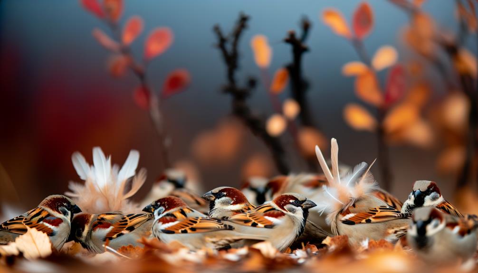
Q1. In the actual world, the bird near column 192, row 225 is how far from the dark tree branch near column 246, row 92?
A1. around 0.319 m

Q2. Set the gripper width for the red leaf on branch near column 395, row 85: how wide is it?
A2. around 0.024 m

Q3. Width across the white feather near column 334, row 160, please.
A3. around 0.007 m

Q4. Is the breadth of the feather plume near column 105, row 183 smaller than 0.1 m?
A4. yes

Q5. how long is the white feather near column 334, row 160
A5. around 0.043 m

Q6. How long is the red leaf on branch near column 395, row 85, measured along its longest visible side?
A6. around 0.053 m

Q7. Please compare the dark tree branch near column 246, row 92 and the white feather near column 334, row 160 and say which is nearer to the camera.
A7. the white feather

